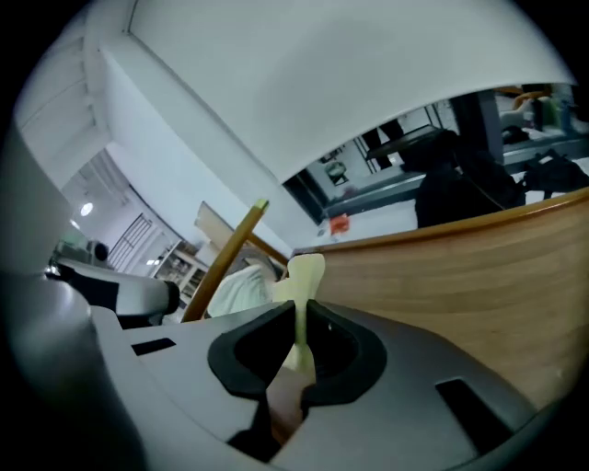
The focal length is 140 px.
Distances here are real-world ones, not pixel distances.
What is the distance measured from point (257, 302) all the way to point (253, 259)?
34.7cm

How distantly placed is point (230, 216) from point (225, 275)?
0.59 metres

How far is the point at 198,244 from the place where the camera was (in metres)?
1.93

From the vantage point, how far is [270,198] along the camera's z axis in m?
0.64

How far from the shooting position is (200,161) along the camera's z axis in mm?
444

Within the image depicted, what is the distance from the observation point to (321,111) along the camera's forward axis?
0.36 m

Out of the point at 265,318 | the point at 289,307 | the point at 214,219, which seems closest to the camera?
the point at 265,318

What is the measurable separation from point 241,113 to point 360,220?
724mm

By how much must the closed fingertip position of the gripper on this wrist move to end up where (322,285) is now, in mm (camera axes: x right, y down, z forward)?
(42, 28, 104)

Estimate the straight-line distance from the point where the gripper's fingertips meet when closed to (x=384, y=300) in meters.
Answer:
0.11

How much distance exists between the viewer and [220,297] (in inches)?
25.12

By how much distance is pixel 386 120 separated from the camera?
299mm

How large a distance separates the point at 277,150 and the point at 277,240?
40.8cm

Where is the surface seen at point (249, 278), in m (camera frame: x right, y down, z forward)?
(-0.260, 0.225, 0.673)

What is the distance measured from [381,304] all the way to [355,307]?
0.03 m

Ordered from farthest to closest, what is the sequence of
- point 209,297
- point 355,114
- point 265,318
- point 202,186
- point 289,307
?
point 202,186, point 355,114, point 209,297, point 289,307, point 265,318

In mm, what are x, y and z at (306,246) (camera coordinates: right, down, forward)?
(35, 65, 764)

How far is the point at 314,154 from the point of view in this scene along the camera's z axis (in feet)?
1.58

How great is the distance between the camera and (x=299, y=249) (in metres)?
0.29

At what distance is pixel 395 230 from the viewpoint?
0.49 metres

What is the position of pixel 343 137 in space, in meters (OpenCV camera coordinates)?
(0.142, -0.319, 0.394)

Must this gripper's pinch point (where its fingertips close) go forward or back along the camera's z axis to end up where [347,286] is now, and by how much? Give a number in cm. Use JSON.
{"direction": "forward", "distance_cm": 7.5}

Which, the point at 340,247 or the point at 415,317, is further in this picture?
the point at 340,247

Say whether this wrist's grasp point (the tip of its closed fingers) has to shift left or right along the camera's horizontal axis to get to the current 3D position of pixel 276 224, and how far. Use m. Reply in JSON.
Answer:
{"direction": "left", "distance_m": 0.106}

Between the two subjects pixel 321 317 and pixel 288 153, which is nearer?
pixel 321 317

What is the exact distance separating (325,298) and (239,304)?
1.728 feet

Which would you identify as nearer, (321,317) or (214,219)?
(321,317)
